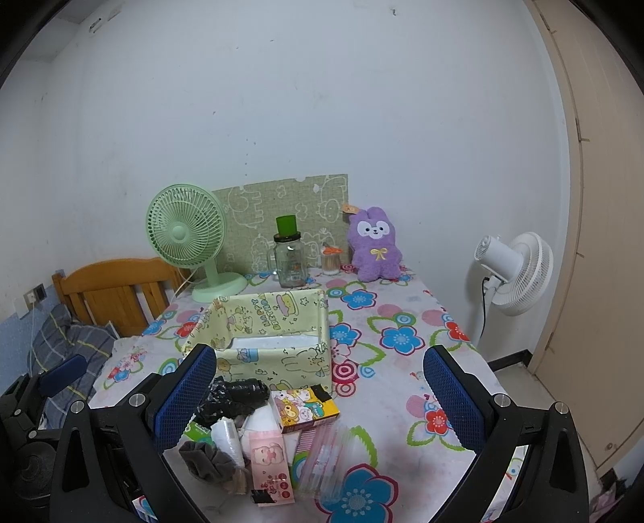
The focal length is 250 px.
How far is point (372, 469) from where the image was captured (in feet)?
0.67

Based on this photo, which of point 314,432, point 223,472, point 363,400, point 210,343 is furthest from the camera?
point 210,343

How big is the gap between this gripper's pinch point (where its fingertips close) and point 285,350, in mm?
160

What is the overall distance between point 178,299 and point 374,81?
2.891ft

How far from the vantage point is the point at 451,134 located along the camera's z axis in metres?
0.62

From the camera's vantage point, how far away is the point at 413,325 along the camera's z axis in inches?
17.48

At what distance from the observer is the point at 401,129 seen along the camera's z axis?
626 millimetres

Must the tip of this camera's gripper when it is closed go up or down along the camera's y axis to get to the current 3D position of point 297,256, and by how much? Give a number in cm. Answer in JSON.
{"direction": "up", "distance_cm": 8.5}

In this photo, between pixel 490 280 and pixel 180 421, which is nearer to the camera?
pixel 180 421

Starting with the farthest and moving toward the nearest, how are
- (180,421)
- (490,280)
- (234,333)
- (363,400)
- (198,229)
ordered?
(490,280) > (198,229) > (234,333) > (363,400) > (180,421)

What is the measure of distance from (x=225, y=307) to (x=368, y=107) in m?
0.66

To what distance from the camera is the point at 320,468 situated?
202 mm

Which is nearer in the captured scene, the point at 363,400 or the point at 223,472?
the point at 223,472

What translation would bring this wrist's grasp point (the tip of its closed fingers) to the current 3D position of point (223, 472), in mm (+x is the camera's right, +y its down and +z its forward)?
(-98, 160, 46)

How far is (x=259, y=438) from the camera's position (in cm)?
23.0

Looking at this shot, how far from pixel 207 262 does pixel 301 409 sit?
45.9 centimetres

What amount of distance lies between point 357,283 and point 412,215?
11.81 inches

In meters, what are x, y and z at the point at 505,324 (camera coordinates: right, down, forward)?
(0.890, 0.234, 0.932)

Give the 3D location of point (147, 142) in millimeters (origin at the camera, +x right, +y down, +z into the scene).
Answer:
(-584, -451, 595)

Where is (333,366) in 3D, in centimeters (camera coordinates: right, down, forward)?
(2.1, 14.3, 37.2)

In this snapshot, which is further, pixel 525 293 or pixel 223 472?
pixel 525 293

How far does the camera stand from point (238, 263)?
2.546ft

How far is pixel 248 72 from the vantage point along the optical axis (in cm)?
53.8

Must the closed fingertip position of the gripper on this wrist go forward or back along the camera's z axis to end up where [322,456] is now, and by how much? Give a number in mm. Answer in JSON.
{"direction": "forward", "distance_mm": 86}

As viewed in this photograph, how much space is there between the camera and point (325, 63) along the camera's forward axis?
1.765ft

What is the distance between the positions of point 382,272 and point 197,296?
511 millimetres

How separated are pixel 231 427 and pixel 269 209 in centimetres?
61.5
